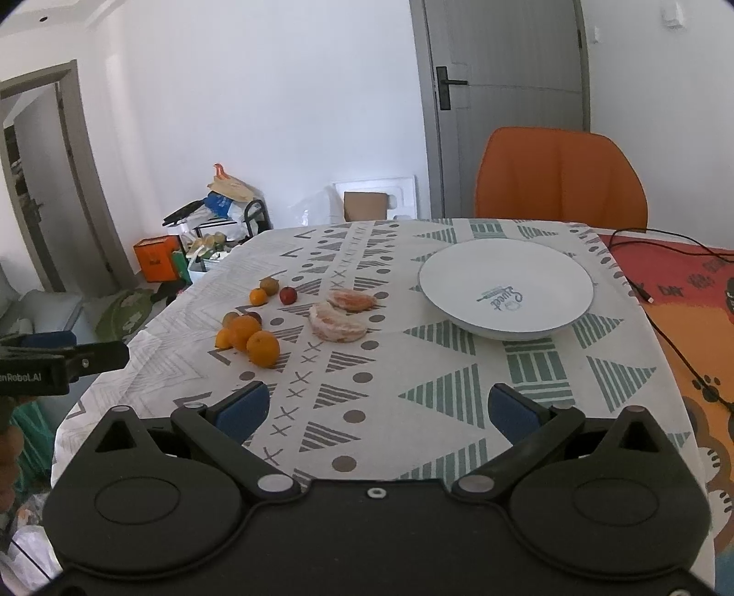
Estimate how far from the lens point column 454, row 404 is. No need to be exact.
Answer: I'd say 28 cm.
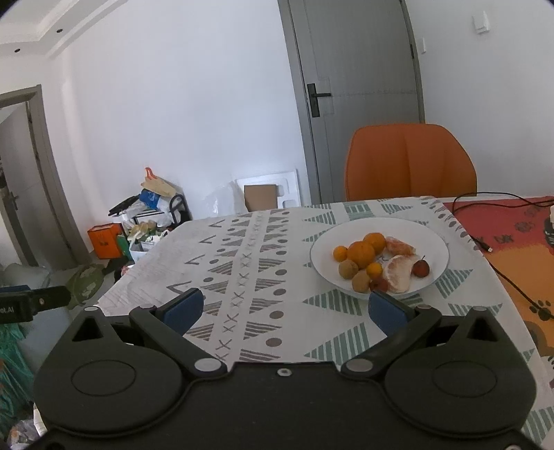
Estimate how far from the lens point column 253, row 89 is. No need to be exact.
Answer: I'd say 161 cm.
